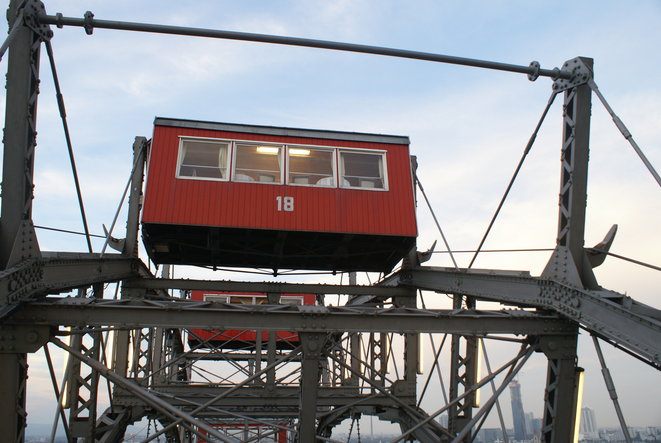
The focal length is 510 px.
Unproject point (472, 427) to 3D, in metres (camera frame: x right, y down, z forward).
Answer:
(2.60, 3.77, 9.41)

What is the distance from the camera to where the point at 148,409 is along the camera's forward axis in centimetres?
1559

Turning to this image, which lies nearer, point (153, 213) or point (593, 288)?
point (593, 288)

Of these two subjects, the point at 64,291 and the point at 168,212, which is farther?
the point at 168,212

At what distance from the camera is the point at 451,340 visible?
12.5m

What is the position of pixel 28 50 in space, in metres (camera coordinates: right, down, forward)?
(-5.50, -3.11, 9.34)

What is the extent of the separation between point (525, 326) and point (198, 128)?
9542 millimetres

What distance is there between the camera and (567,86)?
34.1ft

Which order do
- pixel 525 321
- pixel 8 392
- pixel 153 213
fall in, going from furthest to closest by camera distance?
pixel 153 213, pixel 525 321, pixel 8 392

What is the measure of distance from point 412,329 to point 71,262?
685 centimetres

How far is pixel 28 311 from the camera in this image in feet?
28.3

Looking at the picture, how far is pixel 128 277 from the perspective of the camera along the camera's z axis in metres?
14.1

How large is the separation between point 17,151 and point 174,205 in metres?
4.40

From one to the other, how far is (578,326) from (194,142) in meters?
10.2

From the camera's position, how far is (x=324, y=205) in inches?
537

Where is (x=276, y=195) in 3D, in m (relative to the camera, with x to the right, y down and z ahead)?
(-1.41, -0.69, 13.57)

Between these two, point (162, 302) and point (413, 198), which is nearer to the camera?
point (162, 302)

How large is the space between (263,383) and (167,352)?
5309mm

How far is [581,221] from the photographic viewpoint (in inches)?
380

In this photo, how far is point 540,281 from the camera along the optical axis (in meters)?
9.78

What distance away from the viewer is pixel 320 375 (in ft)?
92.0

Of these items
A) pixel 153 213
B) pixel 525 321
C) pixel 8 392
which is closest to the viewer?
pixel 8 392

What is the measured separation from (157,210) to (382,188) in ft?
19.6
